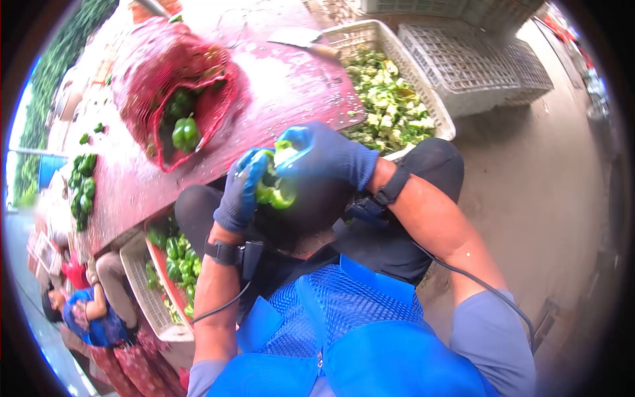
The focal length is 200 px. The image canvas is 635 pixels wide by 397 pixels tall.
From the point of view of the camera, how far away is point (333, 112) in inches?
16.99

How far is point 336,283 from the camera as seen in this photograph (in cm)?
27.1

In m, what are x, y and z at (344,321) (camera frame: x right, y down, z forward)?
(0.038, 0.149, 0.223)

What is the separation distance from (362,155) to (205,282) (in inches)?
12.54

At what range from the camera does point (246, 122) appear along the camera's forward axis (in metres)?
0.468

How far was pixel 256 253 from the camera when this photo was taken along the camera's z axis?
32.4 centimetres

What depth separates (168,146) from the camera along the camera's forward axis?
48.9 cm

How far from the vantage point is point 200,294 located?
28.2cm

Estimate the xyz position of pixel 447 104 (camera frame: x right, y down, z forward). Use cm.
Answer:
(44.8, -33.2, 51.9)

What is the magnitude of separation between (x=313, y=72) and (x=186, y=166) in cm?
43.0

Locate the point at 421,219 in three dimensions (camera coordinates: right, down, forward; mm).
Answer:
(152, 24, 261)

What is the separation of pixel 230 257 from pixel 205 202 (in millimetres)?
139

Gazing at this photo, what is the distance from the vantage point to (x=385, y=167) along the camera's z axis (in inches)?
10.65

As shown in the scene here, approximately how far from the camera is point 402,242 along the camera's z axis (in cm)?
32.7

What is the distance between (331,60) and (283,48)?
155 mm

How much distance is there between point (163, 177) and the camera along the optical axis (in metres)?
0.505

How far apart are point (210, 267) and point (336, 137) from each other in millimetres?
285

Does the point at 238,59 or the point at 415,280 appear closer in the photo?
the point at 415,280

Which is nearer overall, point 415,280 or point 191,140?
point 415,280

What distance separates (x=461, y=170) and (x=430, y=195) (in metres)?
0.108
